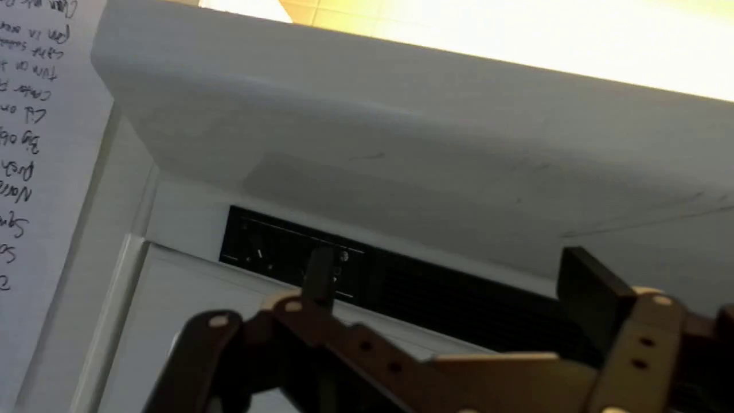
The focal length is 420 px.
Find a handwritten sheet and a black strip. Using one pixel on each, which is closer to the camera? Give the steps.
Handwritten sheet: at (40, 172), depth ≈ 41.4 cm
Black strip: at (395, 281), depth ≈ 32.8 cm
Comparison: 32.8 < 41.4
Closer: black strip
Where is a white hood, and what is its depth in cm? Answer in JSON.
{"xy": [401, 132], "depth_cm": 20.1}
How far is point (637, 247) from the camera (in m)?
0.22
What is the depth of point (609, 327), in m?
0.13
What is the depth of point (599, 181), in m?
0.18
